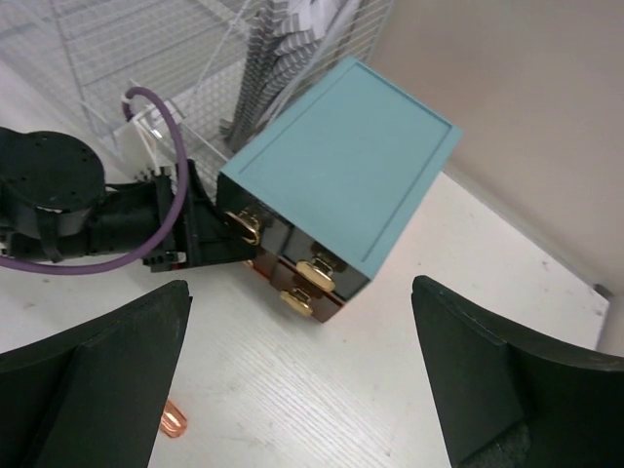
depth reading for the point at column 422, row 130 = 42 centimetres
range offset the point at column 505, row 177 behind the point at column 213, row 258 = 22 centimetres
the point at column 213, row 258 ↔ the point at column 505, row 177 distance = 46 centimetres
greater camera distance (the point at column 325, row 335, the point at column 435, row 185) = The point at column 435, row 185
the point at column 544, row 350 distance from lens = 8 centimetres
the point at column 210, row 285 range from camera = 44 centimetres
point-to-point distance the point at column 325, row 335–the point at column 422, row 130 = 26 centimetres
